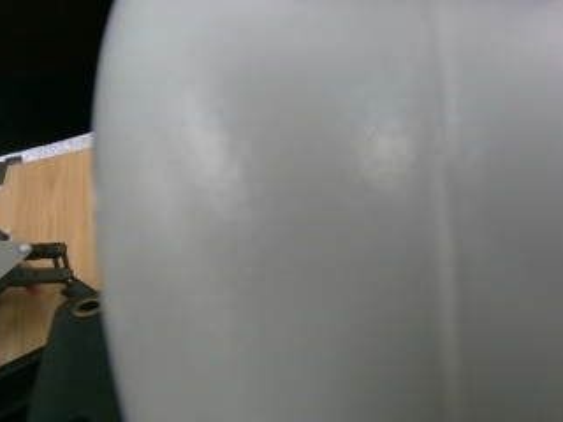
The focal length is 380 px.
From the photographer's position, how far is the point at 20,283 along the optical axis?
0.303 metres

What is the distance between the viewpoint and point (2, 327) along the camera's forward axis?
1.085ft

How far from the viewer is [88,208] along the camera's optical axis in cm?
42.9

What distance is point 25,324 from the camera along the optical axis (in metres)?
0.334

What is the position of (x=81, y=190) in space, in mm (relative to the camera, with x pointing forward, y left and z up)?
(448, 238, 24)

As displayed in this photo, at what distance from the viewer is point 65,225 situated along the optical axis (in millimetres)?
412

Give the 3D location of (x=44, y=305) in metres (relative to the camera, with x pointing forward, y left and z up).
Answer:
(0.347, 0.220, -0.088)

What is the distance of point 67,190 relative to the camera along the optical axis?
0.447 meters

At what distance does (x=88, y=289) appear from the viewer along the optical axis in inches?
12.87

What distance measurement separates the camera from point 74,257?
384mm

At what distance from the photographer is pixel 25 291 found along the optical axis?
1.163ft
